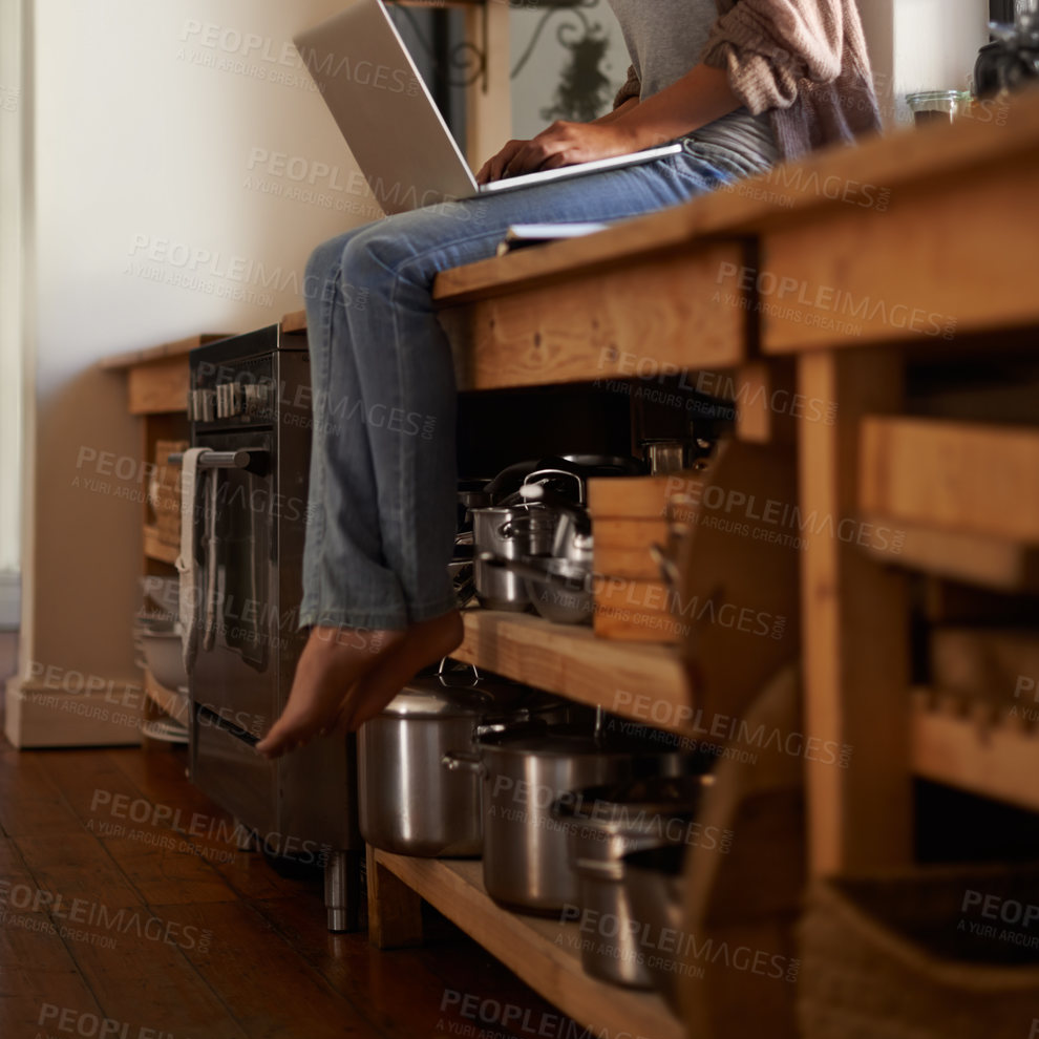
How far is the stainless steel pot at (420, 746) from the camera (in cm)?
201.0
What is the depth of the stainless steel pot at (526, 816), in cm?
170.6
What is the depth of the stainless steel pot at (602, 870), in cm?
147.9
